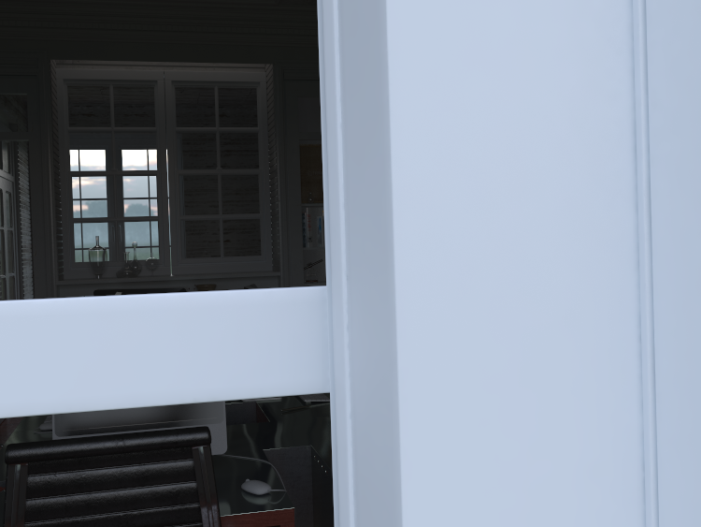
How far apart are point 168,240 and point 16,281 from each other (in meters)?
2.99

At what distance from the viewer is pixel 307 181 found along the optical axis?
5.99 m

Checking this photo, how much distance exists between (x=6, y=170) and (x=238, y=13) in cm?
353

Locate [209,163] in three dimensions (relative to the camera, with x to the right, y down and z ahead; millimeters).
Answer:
(-1028, -730, 6034)

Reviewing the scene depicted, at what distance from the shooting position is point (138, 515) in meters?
1.83

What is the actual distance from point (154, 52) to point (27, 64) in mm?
813

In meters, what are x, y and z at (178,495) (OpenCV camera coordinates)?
(-0.38, 0.51, 1.84)

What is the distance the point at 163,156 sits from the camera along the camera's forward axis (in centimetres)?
593

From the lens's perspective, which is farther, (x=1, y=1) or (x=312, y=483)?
(x=1, y=1)

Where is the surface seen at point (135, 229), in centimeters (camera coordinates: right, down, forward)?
(-154, -24, 592)

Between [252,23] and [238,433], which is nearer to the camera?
[238,433]

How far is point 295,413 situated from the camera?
332 cm

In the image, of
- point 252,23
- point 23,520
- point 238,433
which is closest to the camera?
point 23,520

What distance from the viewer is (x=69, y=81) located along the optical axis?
19.0ft

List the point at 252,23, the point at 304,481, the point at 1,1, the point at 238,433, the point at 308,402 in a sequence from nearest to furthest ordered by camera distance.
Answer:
1. the point at 304,481
2. the point at 238,433
3. the point at 308,402
4. the point at 1,1
5. the point at 252,23

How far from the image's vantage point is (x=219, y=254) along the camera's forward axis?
19.9ft

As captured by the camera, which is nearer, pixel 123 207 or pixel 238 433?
pixel 238 433

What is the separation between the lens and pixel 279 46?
18.9ft

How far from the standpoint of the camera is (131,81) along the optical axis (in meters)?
5.88

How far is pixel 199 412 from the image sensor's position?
2.44 meters

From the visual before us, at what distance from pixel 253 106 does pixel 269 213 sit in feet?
2.63

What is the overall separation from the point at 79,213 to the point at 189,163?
84 centimetres

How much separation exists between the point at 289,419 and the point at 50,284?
2859 millimetres
